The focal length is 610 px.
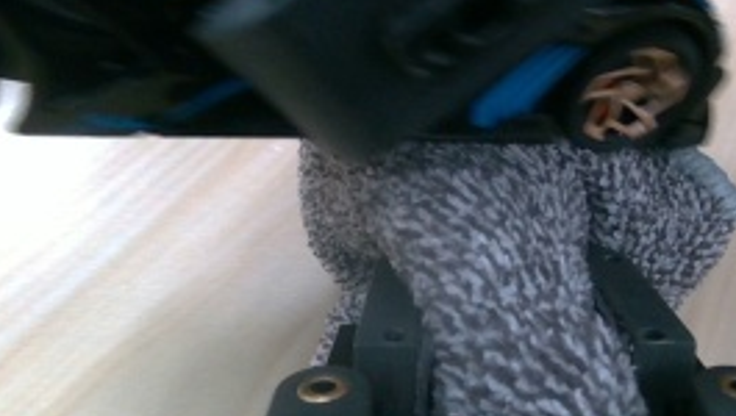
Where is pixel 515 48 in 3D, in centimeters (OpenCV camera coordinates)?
(1.6, -1.8, 6.7)

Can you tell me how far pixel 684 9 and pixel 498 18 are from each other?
31 mm

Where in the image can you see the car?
(148, 48)

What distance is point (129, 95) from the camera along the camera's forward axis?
7.5 cm

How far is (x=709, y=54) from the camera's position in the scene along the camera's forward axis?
0.08m

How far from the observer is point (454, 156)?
0.08 m

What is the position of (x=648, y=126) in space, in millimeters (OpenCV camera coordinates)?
(43, -13, 89)

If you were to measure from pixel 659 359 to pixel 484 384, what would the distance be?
0.02 m

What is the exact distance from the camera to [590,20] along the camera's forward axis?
76 mm

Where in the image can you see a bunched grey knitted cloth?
(520,339)

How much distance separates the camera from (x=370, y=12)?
63 millimetres

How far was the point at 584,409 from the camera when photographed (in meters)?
0.06

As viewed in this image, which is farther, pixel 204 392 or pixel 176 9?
pixel 204 392

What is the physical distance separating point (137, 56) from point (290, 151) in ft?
0.46

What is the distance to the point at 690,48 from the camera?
0.269ft

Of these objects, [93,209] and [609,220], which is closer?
[609,220]

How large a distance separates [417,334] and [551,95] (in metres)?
0.04

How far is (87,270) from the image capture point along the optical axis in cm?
18.2

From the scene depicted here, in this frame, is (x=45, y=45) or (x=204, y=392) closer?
(x=45, y=45)
